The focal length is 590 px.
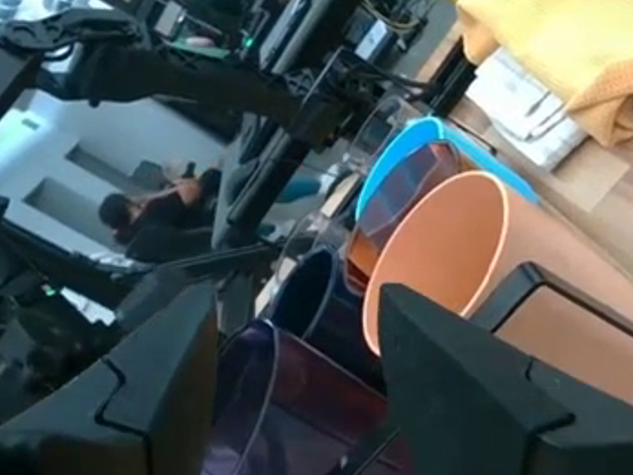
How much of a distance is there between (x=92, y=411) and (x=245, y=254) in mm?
702

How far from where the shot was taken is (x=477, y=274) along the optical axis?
0.256 metres

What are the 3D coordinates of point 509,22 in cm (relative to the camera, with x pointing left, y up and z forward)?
(-17.6, 19.7, 55.3)

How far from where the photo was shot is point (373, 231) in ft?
1.120

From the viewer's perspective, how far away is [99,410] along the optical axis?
0.060 metres

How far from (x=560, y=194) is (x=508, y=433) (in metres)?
0.423

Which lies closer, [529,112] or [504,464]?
[504,464]

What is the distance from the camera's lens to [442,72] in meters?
0.752

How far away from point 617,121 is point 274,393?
33.0cm

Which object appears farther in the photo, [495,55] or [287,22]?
[287,22]

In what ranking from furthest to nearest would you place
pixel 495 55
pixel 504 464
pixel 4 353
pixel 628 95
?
pixel 495 55
pixel 628 95
pixel 4 353
pixel 504 464

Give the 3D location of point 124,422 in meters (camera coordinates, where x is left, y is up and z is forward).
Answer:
(0.019, -0.019, 0.058)

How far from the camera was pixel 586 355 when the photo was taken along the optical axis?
0.171 meters

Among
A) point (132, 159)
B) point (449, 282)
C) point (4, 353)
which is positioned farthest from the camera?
point (132, 159)

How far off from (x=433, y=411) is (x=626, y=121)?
1.300 ft

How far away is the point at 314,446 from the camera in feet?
0.704

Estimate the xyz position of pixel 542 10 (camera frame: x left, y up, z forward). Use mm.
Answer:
(-196, 199, 528)

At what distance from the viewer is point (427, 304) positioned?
0.099 meters

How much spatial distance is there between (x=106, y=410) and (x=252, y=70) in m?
0.621

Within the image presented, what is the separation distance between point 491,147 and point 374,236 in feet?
0.909

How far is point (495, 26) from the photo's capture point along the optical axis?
0.567 m

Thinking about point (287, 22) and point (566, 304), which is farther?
point (287, 22)

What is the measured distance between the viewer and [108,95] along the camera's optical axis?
54.9 centimetres
